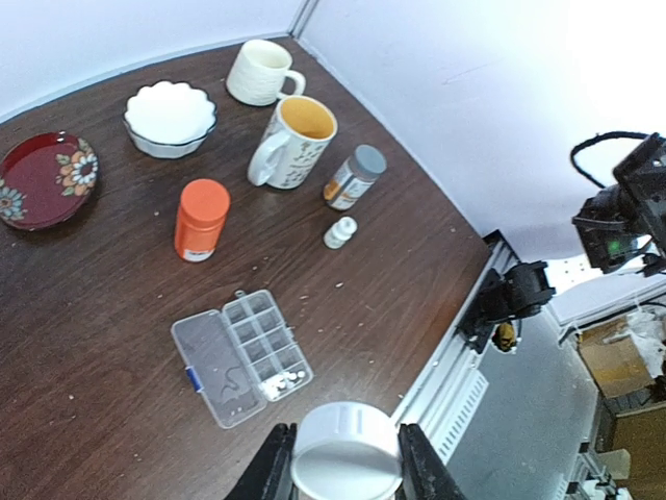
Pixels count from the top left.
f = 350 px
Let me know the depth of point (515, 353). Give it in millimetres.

Roughly 626 mm from the viewpoint.

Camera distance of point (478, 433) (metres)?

Looks like 0.504 m.

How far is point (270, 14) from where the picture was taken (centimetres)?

It's about 65.3 cm away.

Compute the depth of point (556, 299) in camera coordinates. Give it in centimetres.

Looks like 73.7 cm.

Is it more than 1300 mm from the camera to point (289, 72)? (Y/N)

N

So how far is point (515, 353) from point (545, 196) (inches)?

About 13.0 in, straight-line.

